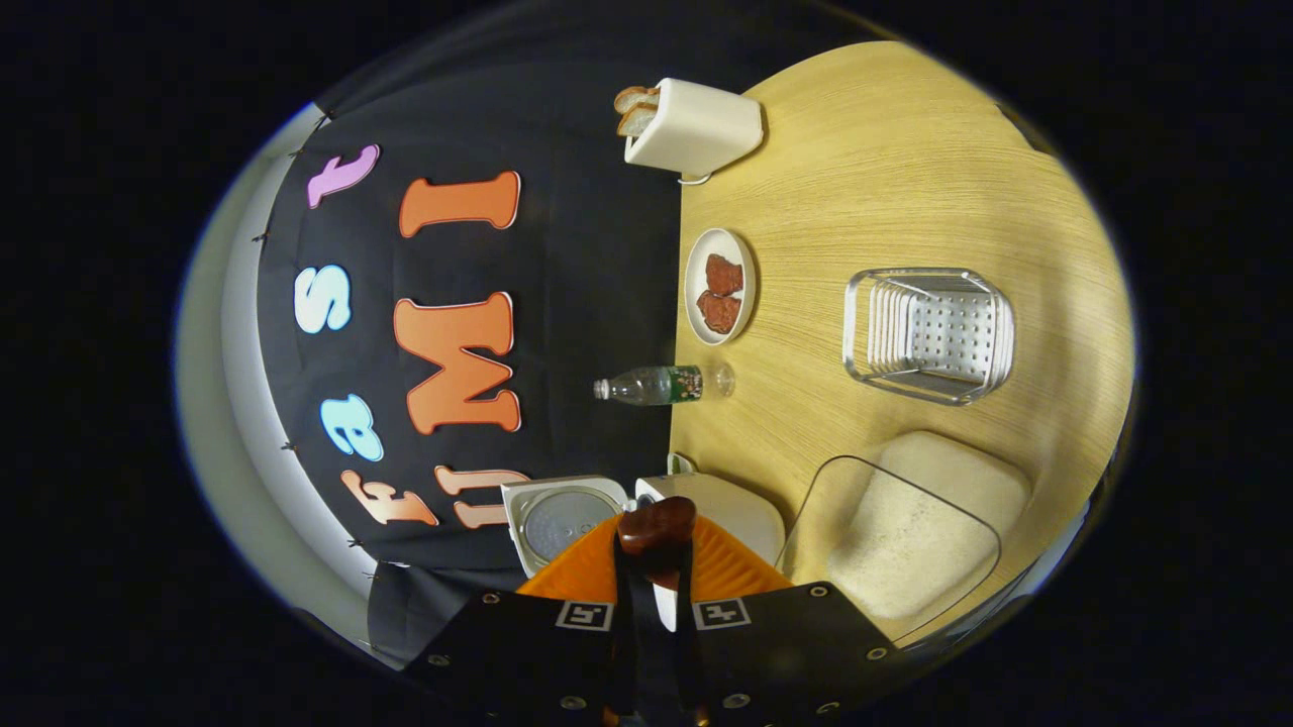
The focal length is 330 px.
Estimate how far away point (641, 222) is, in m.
0.702
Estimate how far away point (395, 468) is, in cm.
69.8
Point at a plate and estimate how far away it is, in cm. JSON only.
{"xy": [697, 286], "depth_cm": 58.9}
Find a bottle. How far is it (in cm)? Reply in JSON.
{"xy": [657, 385], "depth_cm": 47.8}
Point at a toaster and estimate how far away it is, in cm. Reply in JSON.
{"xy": [697, 126], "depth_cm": 29.0}
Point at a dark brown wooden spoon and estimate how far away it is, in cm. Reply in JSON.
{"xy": [657, 525], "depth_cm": 10.7}
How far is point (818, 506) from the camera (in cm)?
33.2
